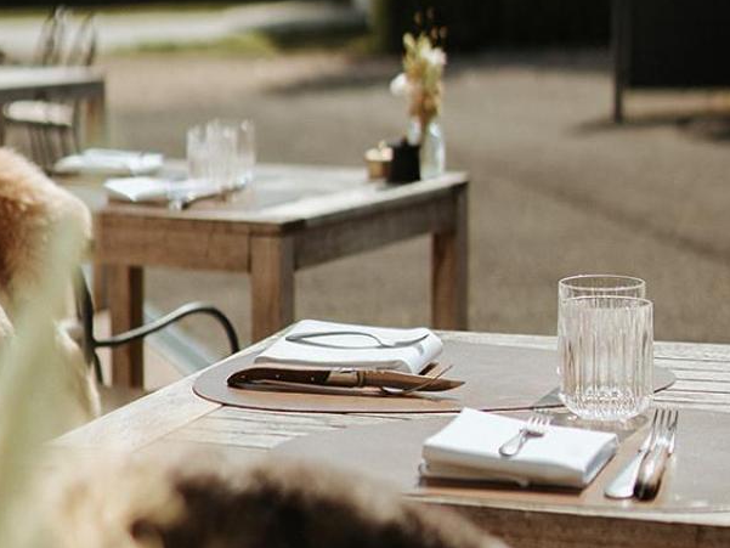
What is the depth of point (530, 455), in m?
2.01
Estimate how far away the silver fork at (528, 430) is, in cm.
210.9
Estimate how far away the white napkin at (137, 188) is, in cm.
444.9
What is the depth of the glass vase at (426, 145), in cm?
500.8
